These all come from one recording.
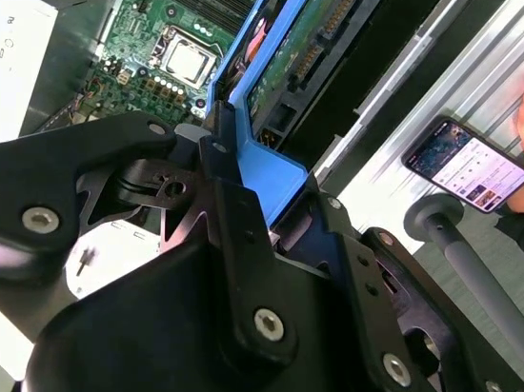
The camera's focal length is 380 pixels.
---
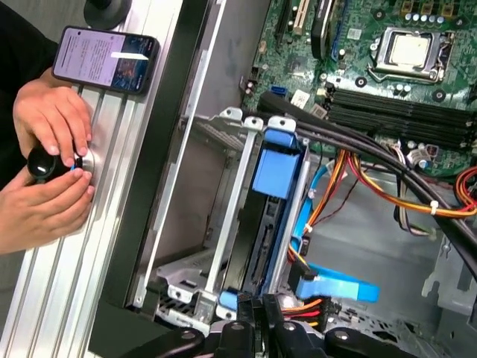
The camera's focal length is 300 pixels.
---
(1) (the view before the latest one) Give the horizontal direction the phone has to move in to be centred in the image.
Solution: Left
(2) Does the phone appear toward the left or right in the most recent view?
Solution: Left
